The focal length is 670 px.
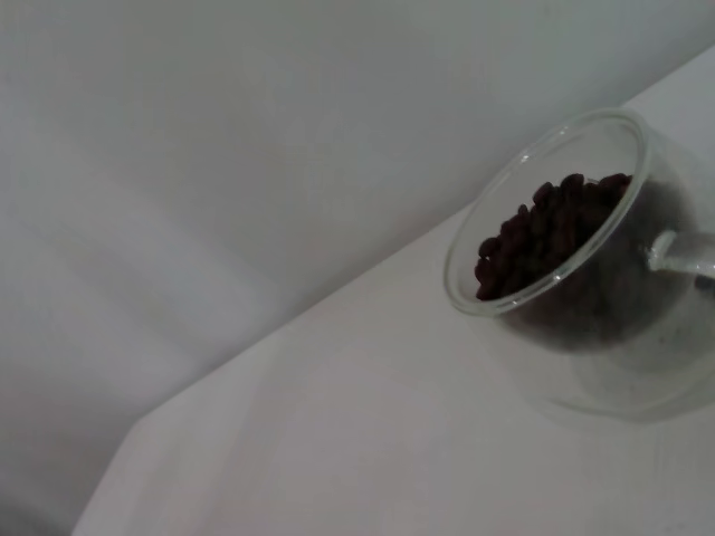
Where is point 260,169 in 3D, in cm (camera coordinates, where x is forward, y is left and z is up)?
(50.2, 7.7, 7.5)

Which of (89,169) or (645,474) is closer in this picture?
(645,474)

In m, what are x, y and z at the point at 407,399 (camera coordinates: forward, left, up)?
(0.418, -0.026, -0.080)

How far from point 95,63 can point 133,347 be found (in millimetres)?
309

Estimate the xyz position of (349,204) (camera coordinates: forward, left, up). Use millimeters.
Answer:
(519, 12, 50)

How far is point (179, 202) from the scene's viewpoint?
530mm

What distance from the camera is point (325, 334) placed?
55.6cm

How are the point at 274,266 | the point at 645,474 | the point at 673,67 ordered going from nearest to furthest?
the point at 645,474
the point at 673,67
the point at 274,266

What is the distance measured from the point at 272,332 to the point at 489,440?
1.096 feet

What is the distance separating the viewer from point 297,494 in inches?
17.66

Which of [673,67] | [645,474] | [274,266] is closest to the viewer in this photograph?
[645,474]

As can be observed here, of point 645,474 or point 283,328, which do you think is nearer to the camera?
point 645,474

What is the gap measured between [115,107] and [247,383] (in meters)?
0.269

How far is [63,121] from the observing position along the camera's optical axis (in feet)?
1.592

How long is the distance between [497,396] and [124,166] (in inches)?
12.75

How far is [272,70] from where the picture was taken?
439 mm

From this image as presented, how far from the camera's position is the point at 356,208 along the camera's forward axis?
1.709 feet

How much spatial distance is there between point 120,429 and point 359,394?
1.431 feet

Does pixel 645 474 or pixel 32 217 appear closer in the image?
pixel 645 474

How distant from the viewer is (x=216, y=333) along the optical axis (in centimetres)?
64.2

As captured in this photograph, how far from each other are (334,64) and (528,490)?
278 mm

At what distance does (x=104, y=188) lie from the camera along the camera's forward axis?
1.717 ft

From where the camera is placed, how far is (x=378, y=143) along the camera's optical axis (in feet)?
1.560
